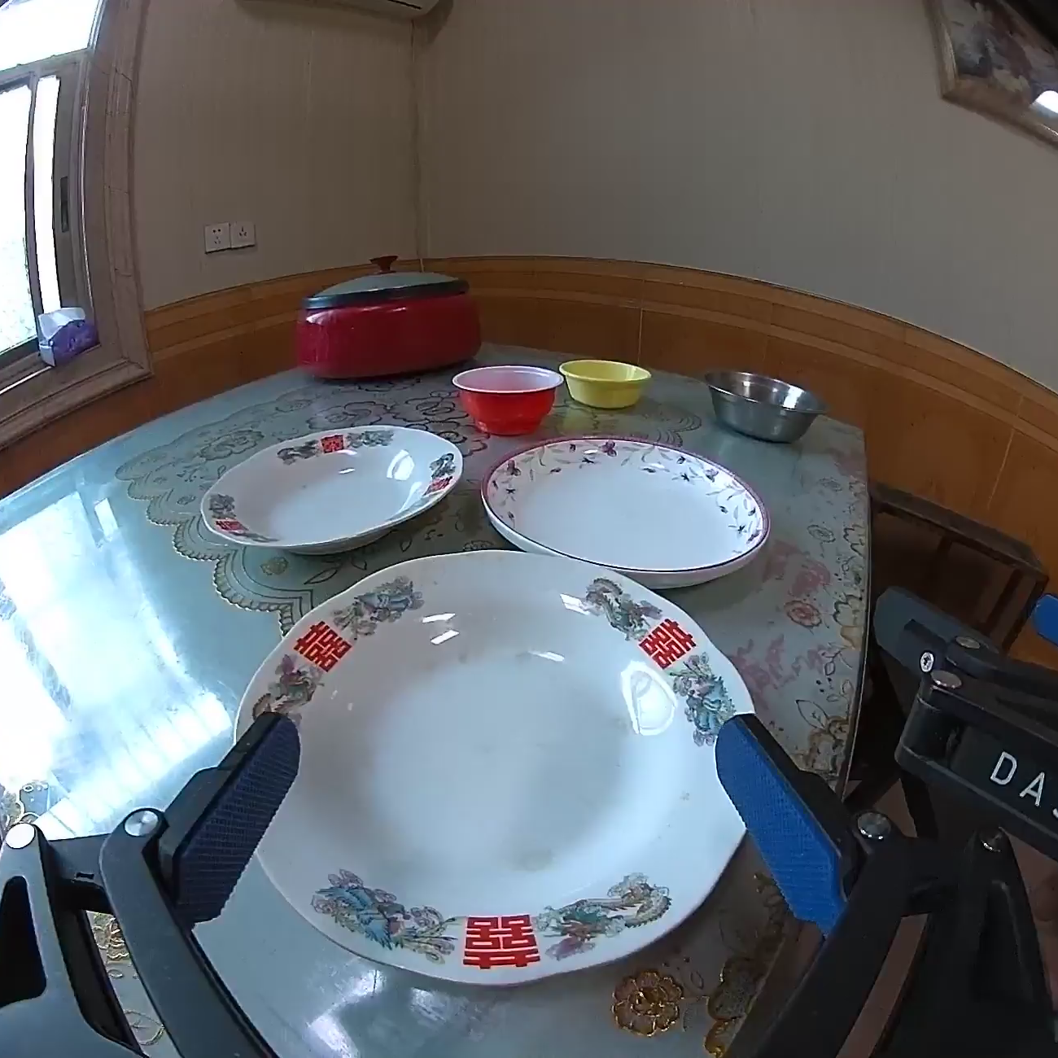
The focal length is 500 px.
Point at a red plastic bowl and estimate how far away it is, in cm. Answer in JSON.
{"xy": [508, 402], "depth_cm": 46.5}
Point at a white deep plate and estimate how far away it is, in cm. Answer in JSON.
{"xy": [508, 802], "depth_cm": 17.5}
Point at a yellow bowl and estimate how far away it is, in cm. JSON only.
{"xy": [598, 383], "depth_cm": 54.5}
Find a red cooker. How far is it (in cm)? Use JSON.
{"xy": [390, 321], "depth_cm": 67.5}
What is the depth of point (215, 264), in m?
1.07
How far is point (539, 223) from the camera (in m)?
1.39
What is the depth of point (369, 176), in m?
1.33
